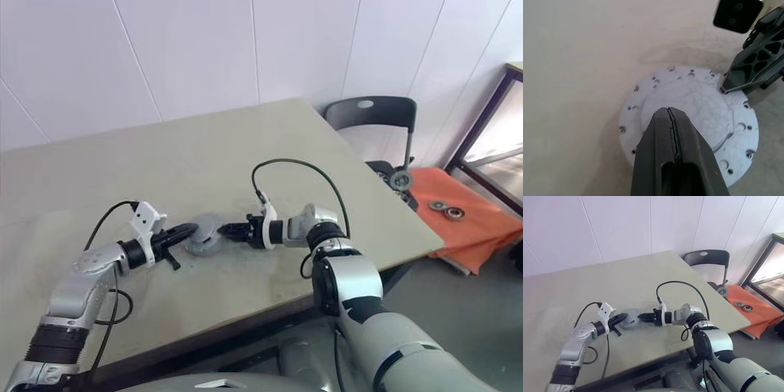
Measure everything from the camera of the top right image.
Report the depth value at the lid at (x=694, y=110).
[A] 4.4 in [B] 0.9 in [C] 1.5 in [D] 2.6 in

[A]

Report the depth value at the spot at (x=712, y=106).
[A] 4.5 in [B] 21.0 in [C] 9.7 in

[A]

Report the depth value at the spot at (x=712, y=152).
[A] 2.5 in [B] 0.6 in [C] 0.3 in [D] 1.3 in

[A]

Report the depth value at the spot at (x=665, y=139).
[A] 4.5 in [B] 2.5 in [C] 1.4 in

[B]

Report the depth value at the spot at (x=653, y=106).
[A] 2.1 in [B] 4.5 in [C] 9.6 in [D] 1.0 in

[B]

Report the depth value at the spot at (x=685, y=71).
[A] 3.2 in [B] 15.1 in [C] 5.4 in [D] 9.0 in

[C]

